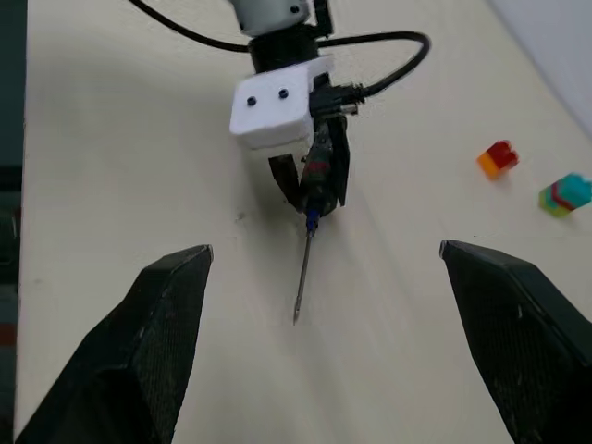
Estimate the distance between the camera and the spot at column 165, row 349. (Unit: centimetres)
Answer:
~6.8 centimetres
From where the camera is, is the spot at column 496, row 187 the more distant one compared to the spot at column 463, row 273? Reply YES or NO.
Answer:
YES
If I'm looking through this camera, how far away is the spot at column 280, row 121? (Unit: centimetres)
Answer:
~19.3 centimetres
